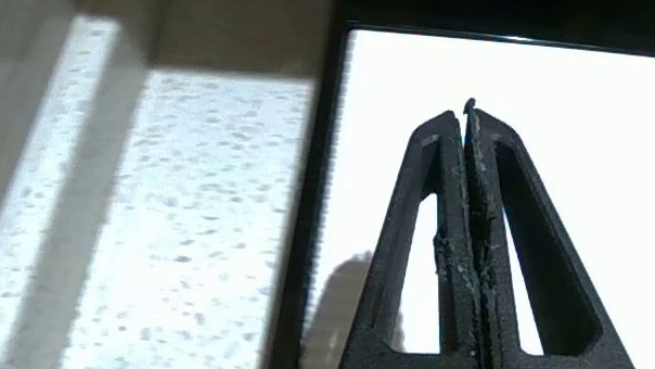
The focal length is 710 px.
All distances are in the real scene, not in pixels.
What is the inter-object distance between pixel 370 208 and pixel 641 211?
0.297ft

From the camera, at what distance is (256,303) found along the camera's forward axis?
0.938 feet

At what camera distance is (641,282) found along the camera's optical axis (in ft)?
0.694

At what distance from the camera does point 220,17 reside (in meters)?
0.366

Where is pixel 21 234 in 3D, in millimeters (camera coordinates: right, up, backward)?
(-106, -18, -259)

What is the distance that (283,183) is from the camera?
0.315 meters

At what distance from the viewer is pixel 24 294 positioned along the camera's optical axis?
251 millimetres

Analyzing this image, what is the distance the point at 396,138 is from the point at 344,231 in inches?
1.60

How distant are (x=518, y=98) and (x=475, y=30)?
1.42 inches

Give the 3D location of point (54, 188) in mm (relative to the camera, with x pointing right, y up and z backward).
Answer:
(-99, -1, -272)

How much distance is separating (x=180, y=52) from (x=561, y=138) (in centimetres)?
19.7

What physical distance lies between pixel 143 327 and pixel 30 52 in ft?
0.366

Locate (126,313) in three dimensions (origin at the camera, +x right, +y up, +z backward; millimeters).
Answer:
(-77, -50, -287)

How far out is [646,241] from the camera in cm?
21.9

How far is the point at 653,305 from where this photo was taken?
20.7 cm

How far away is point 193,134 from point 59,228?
0.265 feet

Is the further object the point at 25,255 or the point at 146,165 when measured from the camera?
the point at 146,165

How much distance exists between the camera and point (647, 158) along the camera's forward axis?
236 millimetres

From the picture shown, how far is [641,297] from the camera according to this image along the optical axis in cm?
20.9
